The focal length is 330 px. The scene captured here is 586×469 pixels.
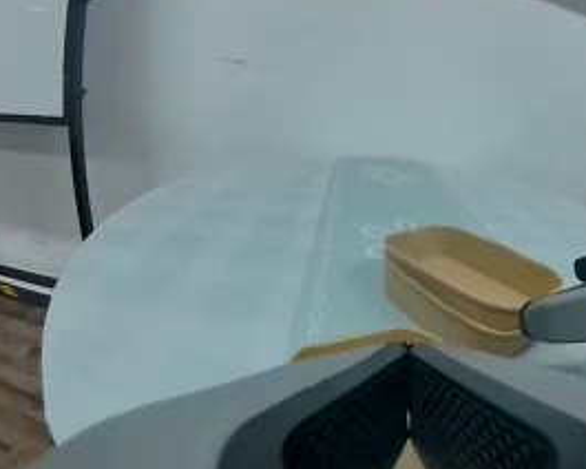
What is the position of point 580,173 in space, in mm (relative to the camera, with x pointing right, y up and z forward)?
(991, 192, 865)

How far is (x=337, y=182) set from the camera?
2.369ft

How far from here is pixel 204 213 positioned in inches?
21.32

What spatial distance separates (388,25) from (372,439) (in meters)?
0.974

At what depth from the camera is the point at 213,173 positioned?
737 mm

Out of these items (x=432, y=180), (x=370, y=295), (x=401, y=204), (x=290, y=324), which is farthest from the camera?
(x=432, y=180)

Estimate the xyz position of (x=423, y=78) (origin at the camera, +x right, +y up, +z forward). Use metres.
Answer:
(0.356, 0.450, 0.837)

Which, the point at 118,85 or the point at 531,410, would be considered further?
the point at 118,85

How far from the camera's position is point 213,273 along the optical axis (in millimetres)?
392

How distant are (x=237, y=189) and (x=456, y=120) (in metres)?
0.673

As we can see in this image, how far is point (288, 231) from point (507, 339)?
0.332 m

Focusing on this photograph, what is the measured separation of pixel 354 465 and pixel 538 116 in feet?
3.714

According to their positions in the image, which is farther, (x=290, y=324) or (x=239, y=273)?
(x=239, y=273)

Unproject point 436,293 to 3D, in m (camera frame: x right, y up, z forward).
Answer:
(0.120, -0.054, 0.270)

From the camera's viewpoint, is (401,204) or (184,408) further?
(401,204)

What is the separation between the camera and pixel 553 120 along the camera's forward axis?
31.91 inches

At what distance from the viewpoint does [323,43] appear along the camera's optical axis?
2.763 ft

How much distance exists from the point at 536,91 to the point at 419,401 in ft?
3.605

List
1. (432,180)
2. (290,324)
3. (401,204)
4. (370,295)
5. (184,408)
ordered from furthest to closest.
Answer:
(432,180) → (401,204) → (370,295) → (290,324) → (184,408)

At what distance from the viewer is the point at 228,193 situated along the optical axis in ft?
2.069

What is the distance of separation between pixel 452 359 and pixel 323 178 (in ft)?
2.212

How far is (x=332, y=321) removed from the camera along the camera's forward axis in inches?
12.51

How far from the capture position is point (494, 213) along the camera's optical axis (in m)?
0.579
